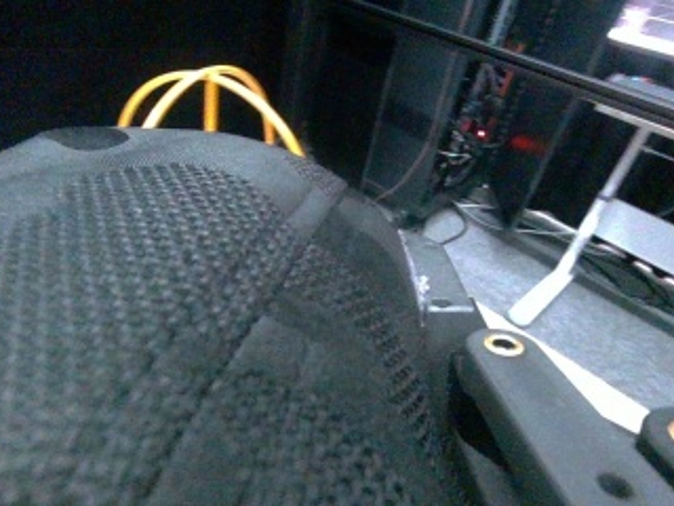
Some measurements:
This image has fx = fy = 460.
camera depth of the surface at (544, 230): 2.03 meters
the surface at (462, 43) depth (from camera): 1.09 meters
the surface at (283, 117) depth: 1.59 meters
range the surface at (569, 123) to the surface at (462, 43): 0.60 meters
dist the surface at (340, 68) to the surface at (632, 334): 1.42 meters
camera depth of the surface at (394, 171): 1.68 meters
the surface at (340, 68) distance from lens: 1.54 meters
